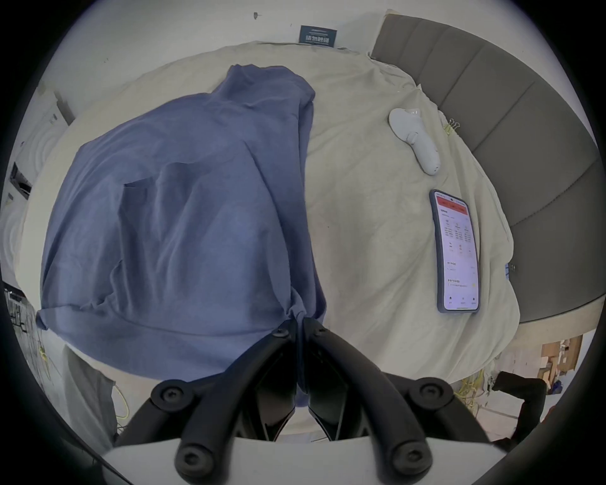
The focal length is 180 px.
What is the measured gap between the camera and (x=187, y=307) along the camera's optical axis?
135mm

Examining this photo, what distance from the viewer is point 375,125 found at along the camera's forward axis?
0.738ft

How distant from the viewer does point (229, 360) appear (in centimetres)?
12.7

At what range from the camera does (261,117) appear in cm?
18.9

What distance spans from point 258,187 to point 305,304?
0.114m

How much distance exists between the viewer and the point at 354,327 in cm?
14.3

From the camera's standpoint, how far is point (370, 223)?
177 millimetres

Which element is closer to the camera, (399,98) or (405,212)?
(405,212)

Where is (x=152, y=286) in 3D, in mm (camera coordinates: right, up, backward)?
(-150, -43, -134)

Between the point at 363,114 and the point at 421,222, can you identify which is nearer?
the point at 421,222

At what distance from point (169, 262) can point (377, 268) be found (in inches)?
7.92

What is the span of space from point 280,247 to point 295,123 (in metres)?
0.145

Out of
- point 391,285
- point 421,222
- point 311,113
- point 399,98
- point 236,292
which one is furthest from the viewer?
point 399,98

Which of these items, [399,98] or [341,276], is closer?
[341,276]

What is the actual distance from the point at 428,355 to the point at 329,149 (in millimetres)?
266

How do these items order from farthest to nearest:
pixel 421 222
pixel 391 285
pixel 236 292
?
pixel 421 222 > pixel 391 285 > pixel 236 292

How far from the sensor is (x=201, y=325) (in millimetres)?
133

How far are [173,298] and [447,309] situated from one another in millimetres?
285

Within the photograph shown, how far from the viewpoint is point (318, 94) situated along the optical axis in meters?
0.239

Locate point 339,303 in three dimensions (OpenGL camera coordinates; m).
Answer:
(0.032, -0.053, -0.150)

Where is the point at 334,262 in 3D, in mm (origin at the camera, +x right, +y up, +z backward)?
(28, -18, -162)

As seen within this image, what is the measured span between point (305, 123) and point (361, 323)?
0.778 ft

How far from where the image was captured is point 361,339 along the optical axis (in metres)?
0.141
